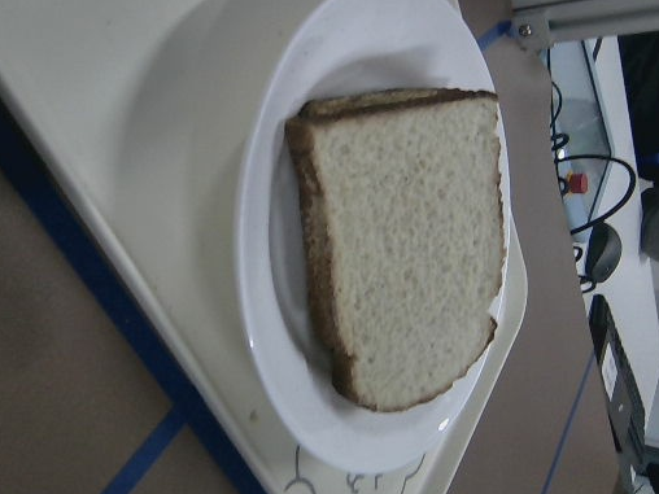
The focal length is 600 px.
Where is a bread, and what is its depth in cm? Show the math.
Location: (398, 174)
Endpoints: (389, 91), (408, 406)
Apparent size = √((408 - 389)² + (406 - 91)²) = 316 px
Physical size ≈ 13.8 cm
Distance = focal length · physical size / apparent size = 600 · 13.8 / 316 = 26.2 cm
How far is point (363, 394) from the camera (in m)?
0.249
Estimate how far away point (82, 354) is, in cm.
19.4
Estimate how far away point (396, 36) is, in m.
0.272
